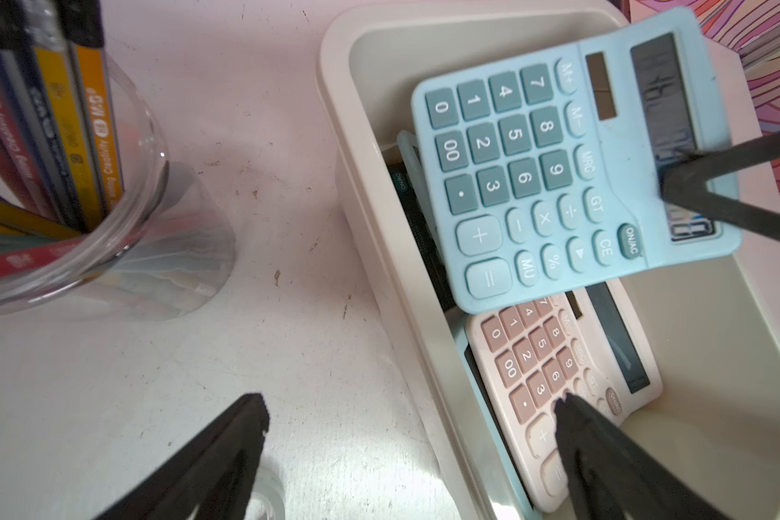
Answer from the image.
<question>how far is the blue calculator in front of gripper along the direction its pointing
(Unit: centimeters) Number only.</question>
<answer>10.4</answer>
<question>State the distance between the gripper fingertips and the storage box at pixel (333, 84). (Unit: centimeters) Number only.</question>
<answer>11.6</answer>
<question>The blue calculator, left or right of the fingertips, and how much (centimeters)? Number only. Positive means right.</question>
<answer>+8.3</answer>
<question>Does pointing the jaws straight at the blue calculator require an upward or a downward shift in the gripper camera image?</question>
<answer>up</answer>
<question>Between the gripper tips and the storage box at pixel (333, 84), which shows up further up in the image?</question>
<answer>the storage box at pixel (333, 84)</answer>
